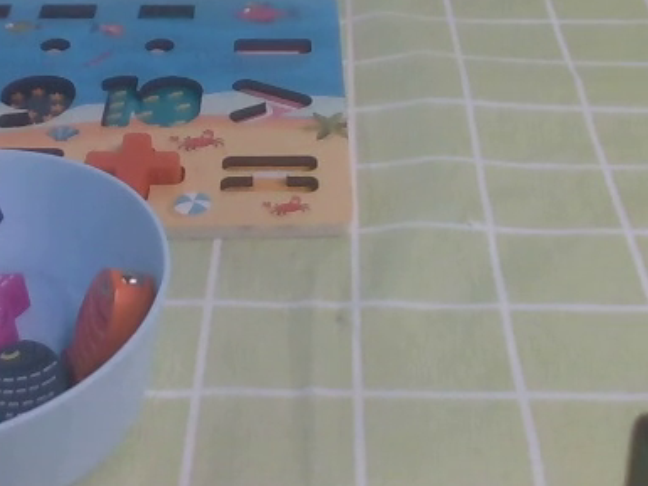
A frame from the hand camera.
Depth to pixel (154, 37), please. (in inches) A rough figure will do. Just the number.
17
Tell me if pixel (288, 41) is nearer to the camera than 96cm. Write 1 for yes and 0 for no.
1
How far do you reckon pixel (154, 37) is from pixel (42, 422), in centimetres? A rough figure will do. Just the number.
24
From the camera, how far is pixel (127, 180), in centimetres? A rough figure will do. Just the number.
35
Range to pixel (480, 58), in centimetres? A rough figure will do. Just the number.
43
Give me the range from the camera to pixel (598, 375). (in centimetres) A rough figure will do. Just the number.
29
